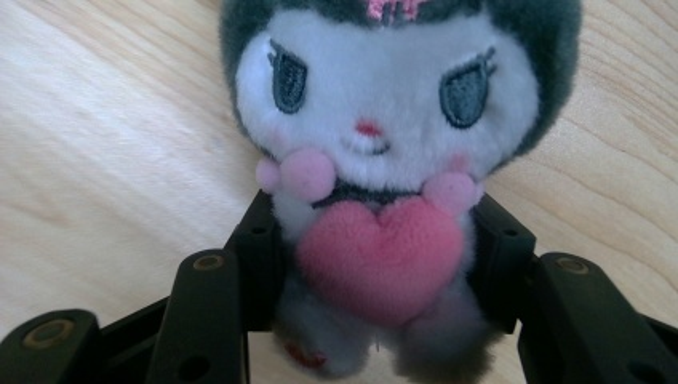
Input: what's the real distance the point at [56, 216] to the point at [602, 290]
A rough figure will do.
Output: 140 mm
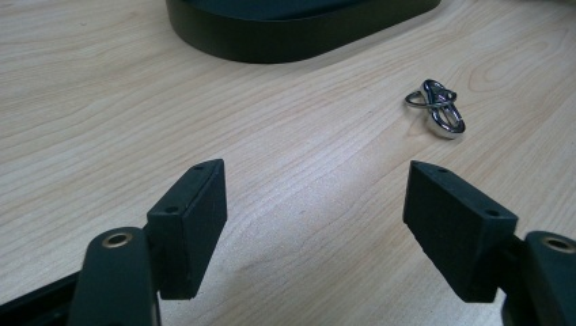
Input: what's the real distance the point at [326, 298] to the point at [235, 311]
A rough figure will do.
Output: 35 mm
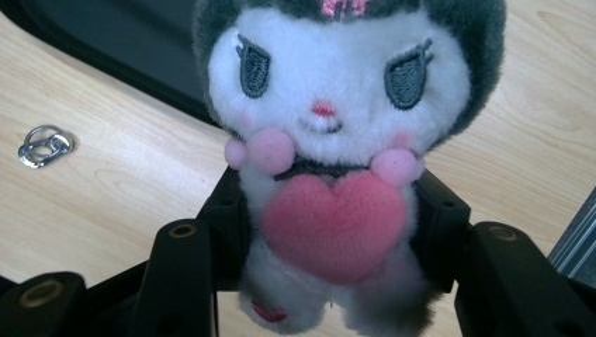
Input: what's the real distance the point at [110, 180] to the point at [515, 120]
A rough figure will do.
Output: 360 mm
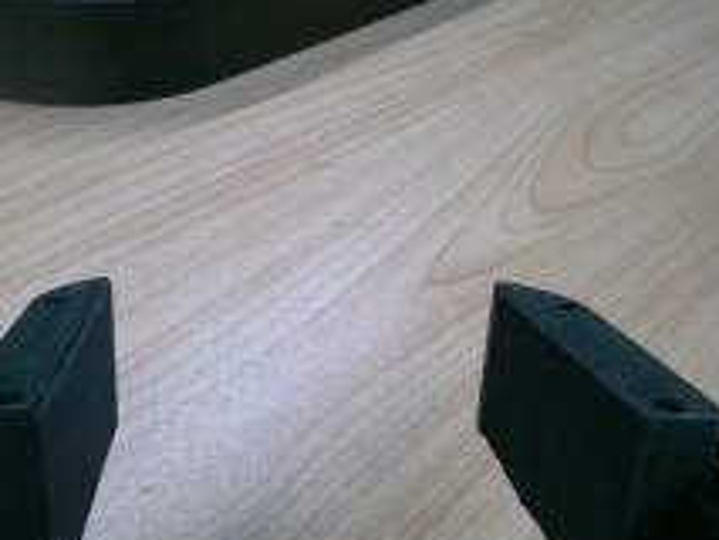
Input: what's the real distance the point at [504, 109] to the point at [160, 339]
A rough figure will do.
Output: 140 mm
